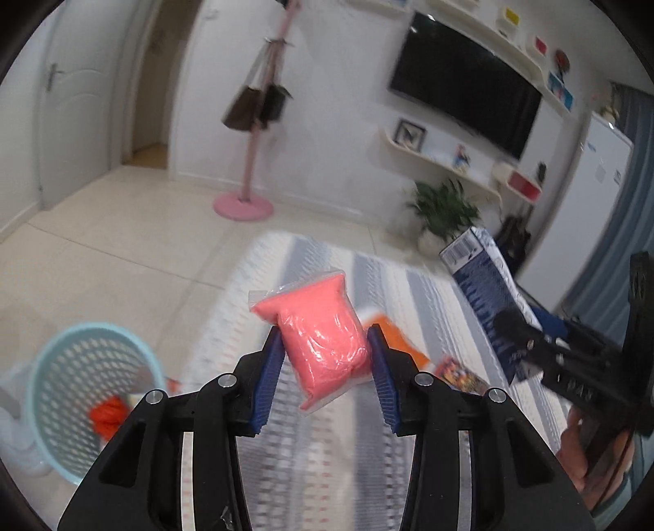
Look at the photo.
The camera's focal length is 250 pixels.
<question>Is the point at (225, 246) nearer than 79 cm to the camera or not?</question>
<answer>No.</answer>
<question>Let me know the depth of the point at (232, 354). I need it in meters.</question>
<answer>0.267</answer>
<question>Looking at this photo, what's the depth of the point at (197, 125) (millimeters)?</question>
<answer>1313</answer>
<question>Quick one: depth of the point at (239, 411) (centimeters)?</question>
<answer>6.5</answer>
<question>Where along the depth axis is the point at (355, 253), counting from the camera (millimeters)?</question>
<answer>513</answer>
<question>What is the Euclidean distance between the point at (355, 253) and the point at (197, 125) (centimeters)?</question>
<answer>153.6</answer>
